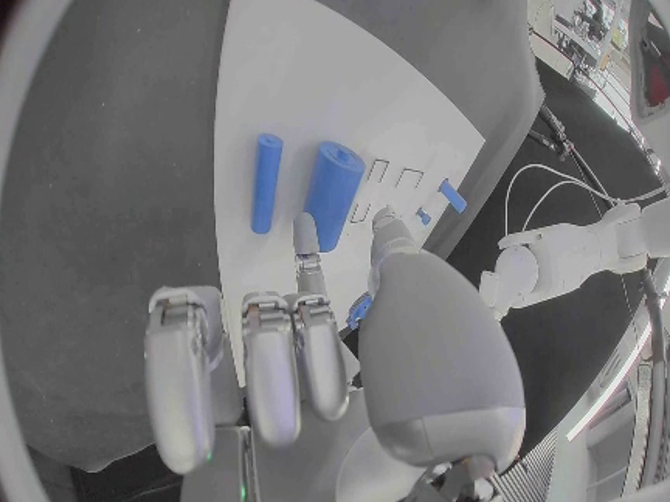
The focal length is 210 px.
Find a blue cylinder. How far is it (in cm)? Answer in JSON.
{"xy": [335, 175], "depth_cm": 12.3}
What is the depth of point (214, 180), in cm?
9.8
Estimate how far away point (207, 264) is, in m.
0.133
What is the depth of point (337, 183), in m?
0.126
